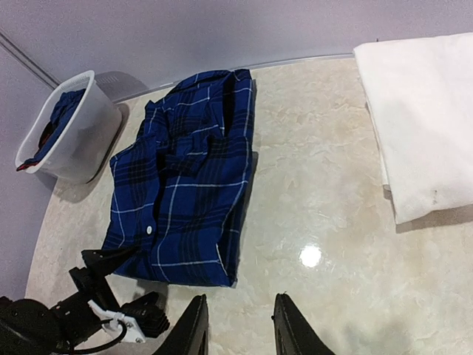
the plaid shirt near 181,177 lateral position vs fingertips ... 8.5 cm left
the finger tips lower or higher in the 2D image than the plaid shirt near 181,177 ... lower
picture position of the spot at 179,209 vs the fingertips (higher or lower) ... higher
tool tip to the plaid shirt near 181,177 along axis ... 27.7 cm
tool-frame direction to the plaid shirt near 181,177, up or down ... down
